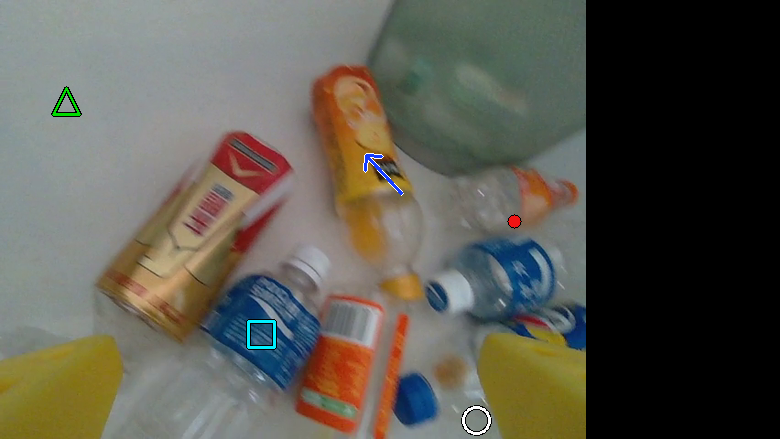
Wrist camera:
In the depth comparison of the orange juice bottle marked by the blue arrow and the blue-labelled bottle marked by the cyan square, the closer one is the blue-labelled bottle.
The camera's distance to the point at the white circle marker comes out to 27.2 centimeters.
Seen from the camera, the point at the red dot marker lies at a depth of 31.7 centimeters.
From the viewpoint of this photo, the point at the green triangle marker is 30.0 centimeters away.
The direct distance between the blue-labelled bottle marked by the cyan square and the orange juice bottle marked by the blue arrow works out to 15.5 centimeters.
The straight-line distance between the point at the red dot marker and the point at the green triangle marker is 40.1 centimeters.
